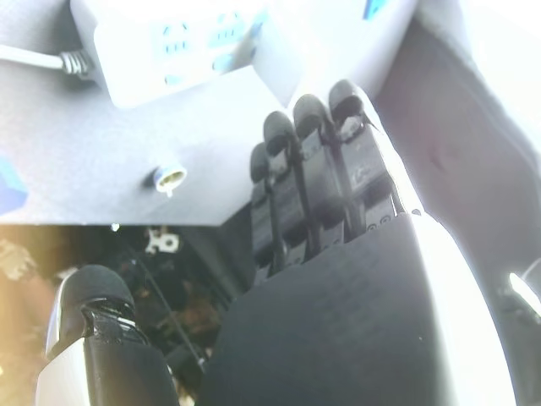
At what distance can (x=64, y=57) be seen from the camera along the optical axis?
0.552 feet

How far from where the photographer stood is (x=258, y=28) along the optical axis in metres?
0.231
